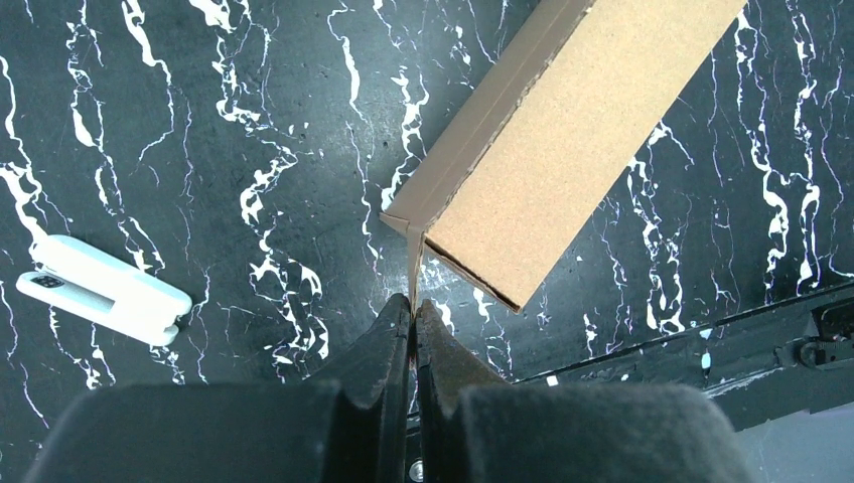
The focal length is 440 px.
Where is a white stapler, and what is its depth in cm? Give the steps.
Position in the image: (101, 292)
Edge pixels: (40, 262), (177, 318)
Span in the image = sqrt((177 - 40)^2 + (318 - 262)^2) = 148 px
Physical span ≈ 9.8 cm
Distance = focal length * physical span / span in the image = 440 * 9.8 / 148 = 29.1 cm
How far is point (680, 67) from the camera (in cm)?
18.4
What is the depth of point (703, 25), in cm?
18.4
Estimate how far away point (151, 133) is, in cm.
31.7
